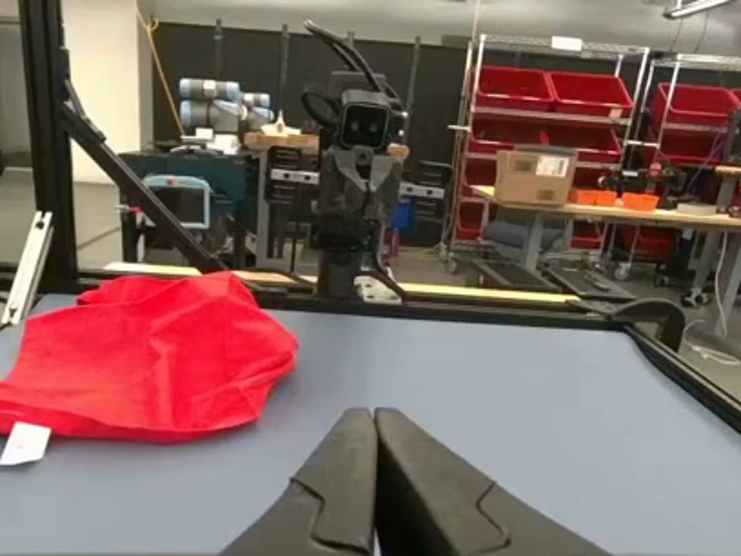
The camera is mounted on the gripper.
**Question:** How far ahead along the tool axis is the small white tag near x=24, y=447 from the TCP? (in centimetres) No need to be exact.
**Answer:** 26 cm.

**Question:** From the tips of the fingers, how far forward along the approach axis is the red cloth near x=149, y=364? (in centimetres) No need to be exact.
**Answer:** 36 cm.

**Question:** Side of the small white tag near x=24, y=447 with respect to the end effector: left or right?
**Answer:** Left.

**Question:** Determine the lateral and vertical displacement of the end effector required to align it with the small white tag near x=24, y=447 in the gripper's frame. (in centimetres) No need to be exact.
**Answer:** 22 cm left, then 17 cm down.

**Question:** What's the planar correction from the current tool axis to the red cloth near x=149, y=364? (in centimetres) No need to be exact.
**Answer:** 16 cm left, then 15 cm down.

